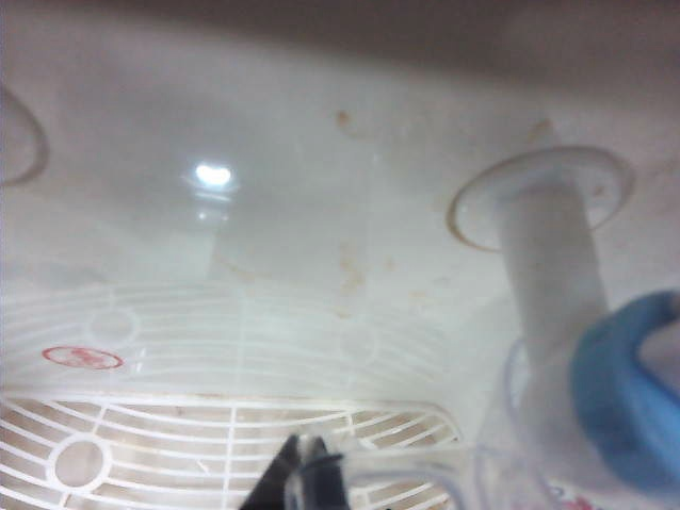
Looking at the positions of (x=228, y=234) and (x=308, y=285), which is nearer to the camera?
(x=228, y=234)

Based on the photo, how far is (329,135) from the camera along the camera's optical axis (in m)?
0.077

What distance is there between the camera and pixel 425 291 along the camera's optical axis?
12.6 centimetres

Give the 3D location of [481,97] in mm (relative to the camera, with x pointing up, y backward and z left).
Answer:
(23, -70, -21)

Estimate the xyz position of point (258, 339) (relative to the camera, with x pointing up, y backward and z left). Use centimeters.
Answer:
(-2.8, -15.8, 2.7)

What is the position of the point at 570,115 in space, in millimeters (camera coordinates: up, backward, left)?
(21, -73, -35)

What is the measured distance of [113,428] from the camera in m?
0.214

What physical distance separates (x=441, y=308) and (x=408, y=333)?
2.2 centimetres

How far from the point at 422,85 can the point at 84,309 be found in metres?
0.114

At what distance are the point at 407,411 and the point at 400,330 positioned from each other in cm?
10.2

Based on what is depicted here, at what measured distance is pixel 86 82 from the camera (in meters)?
0.069

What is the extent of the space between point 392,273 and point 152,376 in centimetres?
12.5

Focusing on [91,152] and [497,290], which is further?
[497,290]

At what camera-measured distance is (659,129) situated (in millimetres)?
76

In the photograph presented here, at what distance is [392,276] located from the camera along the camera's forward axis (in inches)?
4.68

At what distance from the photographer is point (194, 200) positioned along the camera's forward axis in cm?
9.2

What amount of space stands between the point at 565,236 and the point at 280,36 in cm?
6.0

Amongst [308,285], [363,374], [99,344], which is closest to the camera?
[308,285]

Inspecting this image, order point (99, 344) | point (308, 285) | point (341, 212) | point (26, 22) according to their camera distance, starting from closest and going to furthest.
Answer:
point (26, 22) → point (341, 212) → point (308, 285) → point (99, 344)

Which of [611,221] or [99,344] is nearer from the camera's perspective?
[611,221]

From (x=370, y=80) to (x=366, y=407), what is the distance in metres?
0.194

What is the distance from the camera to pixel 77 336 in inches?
6.11

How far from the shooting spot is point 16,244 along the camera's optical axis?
105 mm
